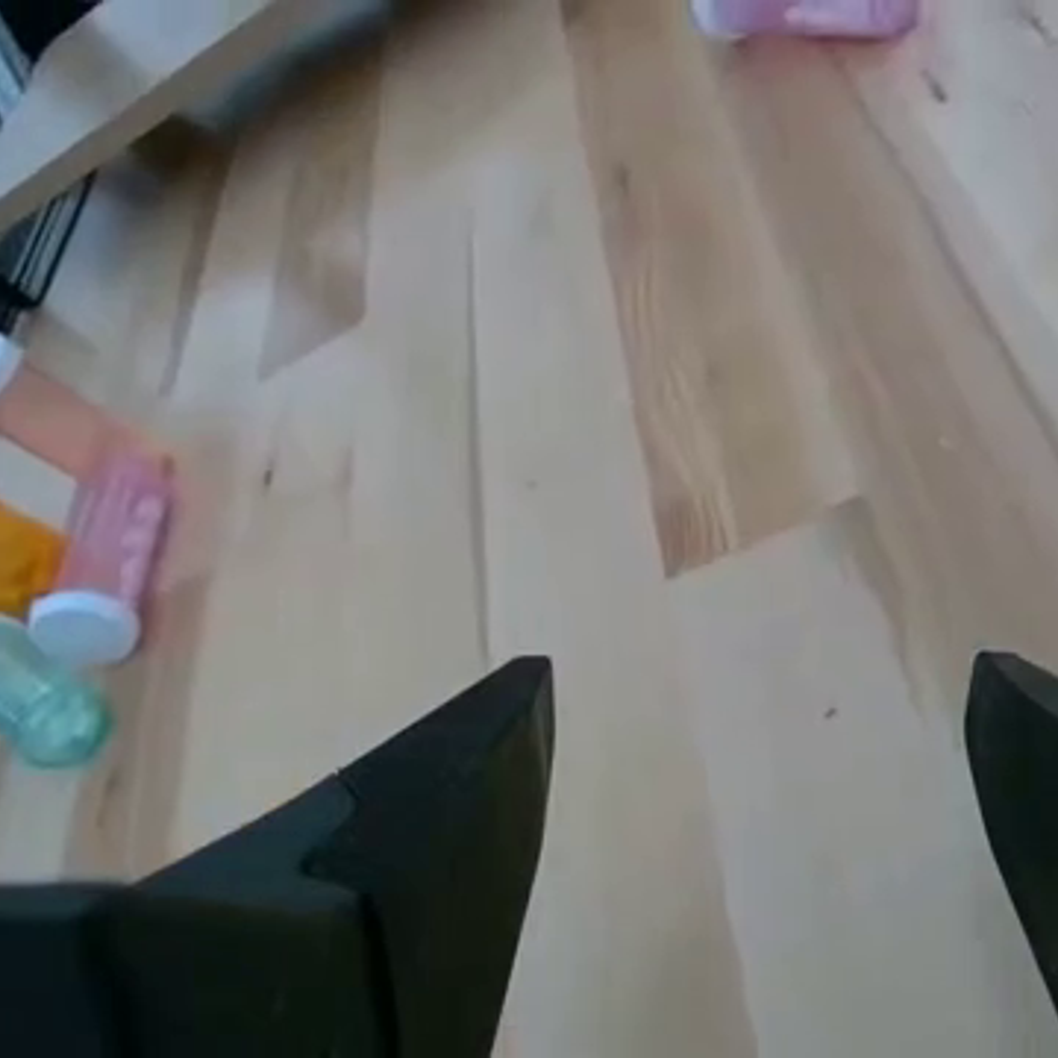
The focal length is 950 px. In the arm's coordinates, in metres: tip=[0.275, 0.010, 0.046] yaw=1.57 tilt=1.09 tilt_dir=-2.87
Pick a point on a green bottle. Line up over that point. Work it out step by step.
Green bottle: pixel (19, 700)
Going straight down, the gripper lands at: (899, 844)
Gap right in the image ≈ -0.225 m
Gap up in the image ≈ 0.069 m
Image right, in the arm's axes = (cos(yaw), sin(yaw)) = (cos(1.57), sin(1.57)) = (0.001, 1.000)
Image up, in the arm's axes = (-sin(yaw), cos(yaw)) = (-1.000, 0.001)
Move = gap right × image right + gap up × image up = -0.225 × (0.001, 1.000) + 0.069 × (-1.000, 0.001) = (-0.069, -0.225) m
Goal = tip + move = (0.275, 0.010) + (-0.069, -0.225) = (0.206, -0.215) m
Length of the move = √((-0.069)² + (-0.225)²) = 0.235 m
Lined up before the move (within 0.02 m)? 0.235 ≥ 0.02, so no
